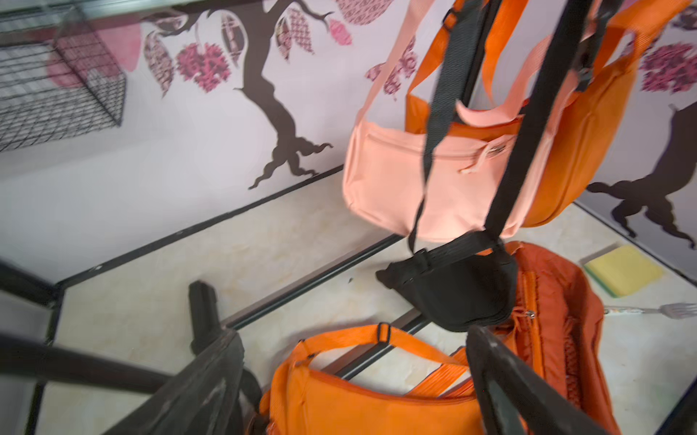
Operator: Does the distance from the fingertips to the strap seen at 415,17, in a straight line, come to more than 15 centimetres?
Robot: Yes
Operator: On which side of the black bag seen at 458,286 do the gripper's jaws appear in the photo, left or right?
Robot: Left
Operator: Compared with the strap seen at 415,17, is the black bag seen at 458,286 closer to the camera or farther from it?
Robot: Farther
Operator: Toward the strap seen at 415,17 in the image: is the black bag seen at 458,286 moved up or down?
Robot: Up
